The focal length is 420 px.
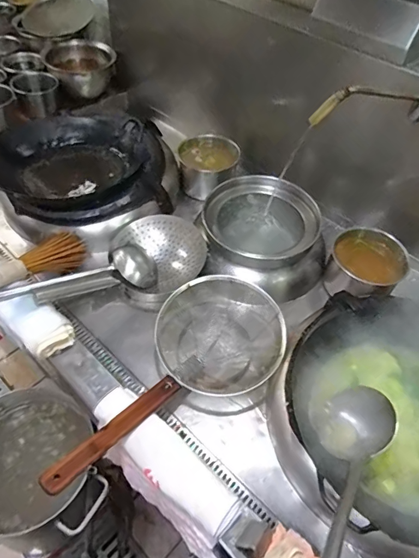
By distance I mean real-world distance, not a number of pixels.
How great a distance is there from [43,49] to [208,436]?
59.82 inches

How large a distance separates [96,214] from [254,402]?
65.6 centimetres

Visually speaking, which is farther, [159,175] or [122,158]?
[122,158]

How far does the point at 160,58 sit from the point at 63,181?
0.764 m

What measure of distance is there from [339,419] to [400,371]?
19.7 cm

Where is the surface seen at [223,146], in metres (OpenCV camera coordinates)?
(0.046, -0.421, 1.326)

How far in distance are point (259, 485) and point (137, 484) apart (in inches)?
9.57

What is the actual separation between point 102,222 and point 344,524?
3.002 ft

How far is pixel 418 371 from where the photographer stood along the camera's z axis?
87.9cm

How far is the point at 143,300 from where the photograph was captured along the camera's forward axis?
109.2 cm

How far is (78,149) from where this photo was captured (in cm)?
134.4

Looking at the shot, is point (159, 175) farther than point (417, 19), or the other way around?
point (159, 175)

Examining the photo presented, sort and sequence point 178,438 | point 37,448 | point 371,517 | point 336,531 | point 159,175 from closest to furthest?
point 336,531
point 371,517
point 178,438
point 37,448
point 159,175

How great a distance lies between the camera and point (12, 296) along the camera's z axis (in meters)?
0.929

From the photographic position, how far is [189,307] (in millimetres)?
1106

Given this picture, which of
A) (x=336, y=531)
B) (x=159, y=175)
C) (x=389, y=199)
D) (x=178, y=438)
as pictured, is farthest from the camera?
(x=389, y=199)

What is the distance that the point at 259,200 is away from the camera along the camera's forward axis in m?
1.168

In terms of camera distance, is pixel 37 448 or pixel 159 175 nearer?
pixel 37 448

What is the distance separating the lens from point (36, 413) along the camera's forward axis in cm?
104.3

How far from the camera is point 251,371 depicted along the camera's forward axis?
3.198ft

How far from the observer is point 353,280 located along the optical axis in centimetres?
107.8

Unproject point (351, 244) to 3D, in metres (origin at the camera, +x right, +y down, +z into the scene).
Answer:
(0.375, -0.091, 1.097)

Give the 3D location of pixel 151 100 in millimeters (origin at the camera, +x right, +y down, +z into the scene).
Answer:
(-252, -774, 1803)
